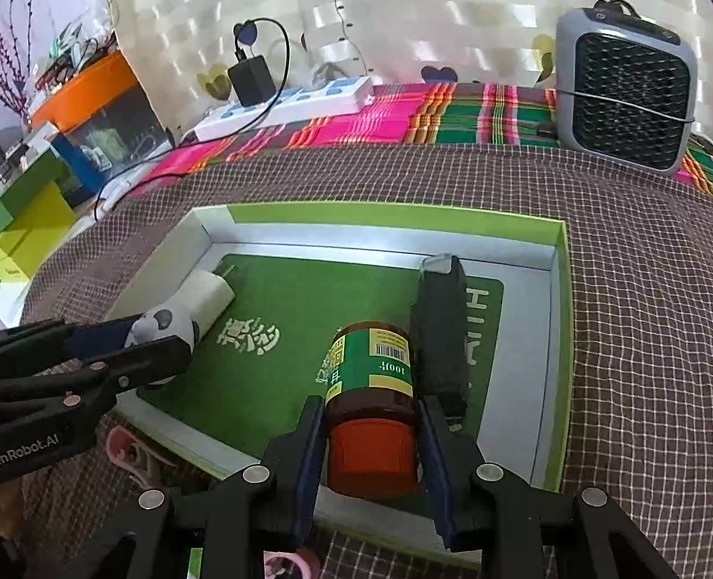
Comparing the white power strip at (285,105) and the grey small fan heater at (626,100), the smaller distance from the camera belongs to the grey small fan heater.
Comparing the green label at (370,374) and the surface at (137,117), the smaller distance from the camera belongs to the green label at (370,374).
Comparing the white charger plug at (207,291) and the surface at (236,142), the smaller distance from the camera belongs to the white charger plug at (207,291).
Comparing the surface at (244,484) and the surface at (179,369), the smaller distance from the camera belongs to the surface at (244,484).
